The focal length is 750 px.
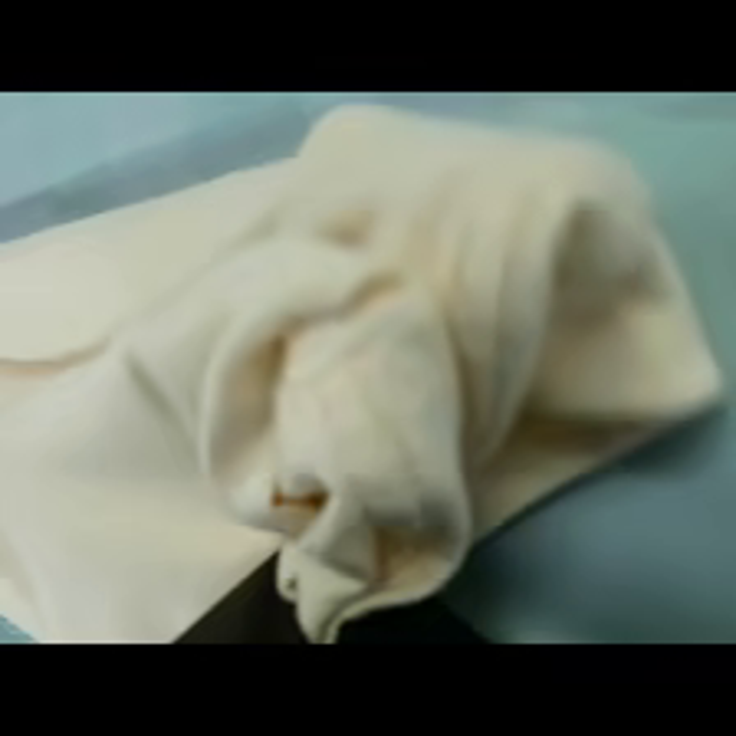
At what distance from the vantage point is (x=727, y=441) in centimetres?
10.6
